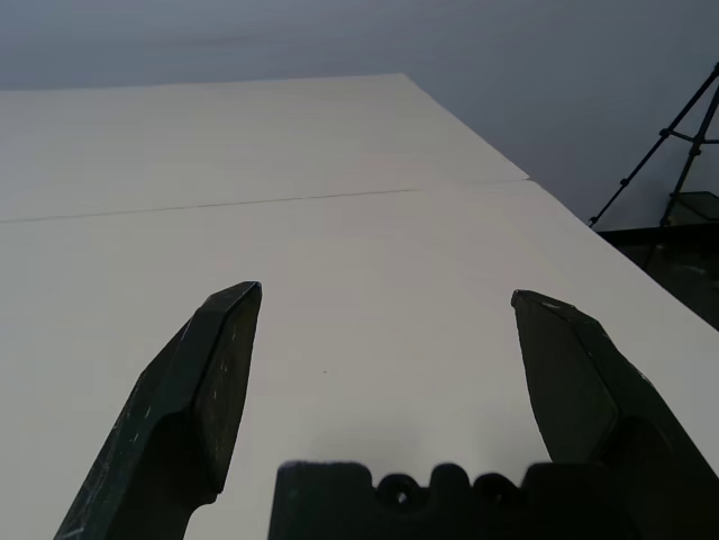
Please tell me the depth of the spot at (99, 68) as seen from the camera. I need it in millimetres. That's 769 millimetres.
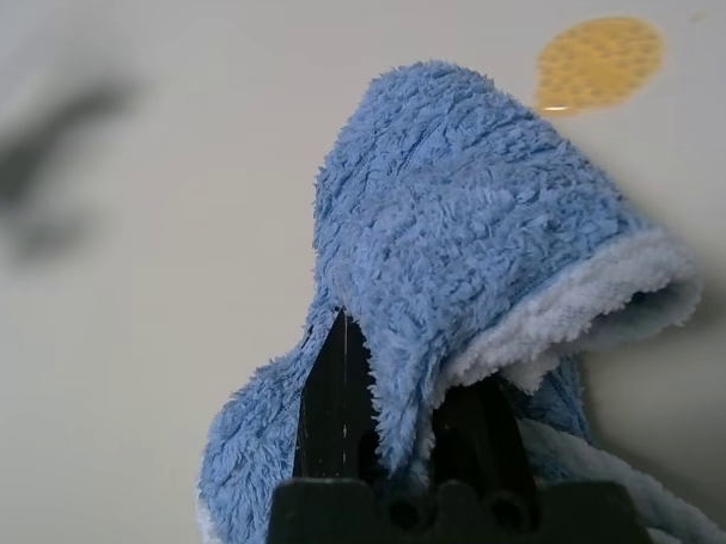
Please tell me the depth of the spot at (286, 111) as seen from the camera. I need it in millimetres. That's 205 millimetres.
